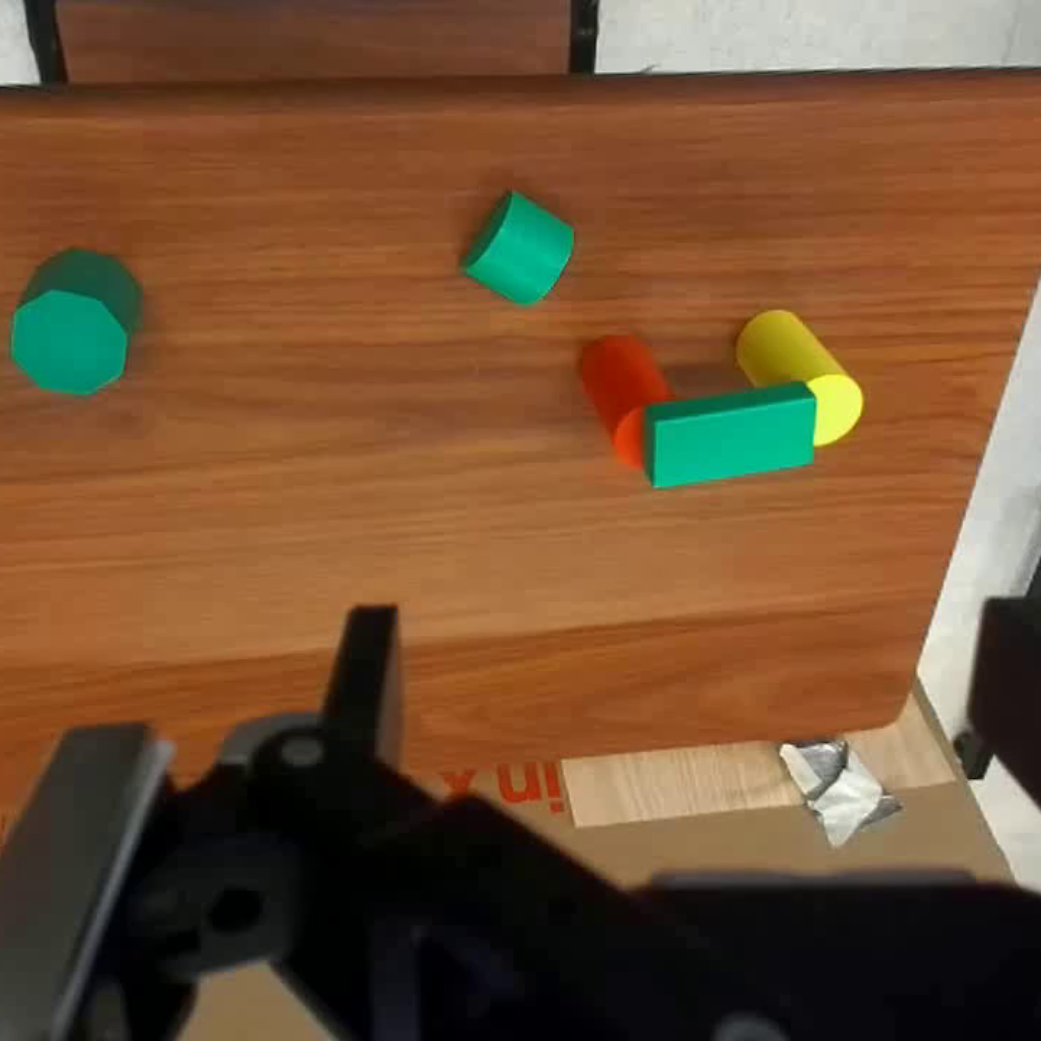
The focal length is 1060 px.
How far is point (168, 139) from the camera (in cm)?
37.0
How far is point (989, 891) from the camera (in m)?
0.095
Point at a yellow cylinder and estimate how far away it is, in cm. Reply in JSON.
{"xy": [793, 349], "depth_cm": 42.7}
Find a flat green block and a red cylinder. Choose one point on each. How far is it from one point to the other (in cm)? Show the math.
Flat green block: pixel (730, 435), depth ≈ 38.8 cm
Red cylinder: pixel (623, 378), depth ≈ 41.9 cm
Offset in the image plane ≈ 4.4 cm
Depth offset = 41.9 - 38.8 = 3.1 cm
Straight-line distance = sqrt(offset in the image plane^2 + depth offset^2) = sqrt(4.4^2 + 3.1^2) = 5.4 cm
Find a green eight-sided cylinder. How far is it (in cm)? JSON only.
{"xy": [70, 340], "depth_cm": 36.3}
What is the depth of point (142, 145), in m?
0.369
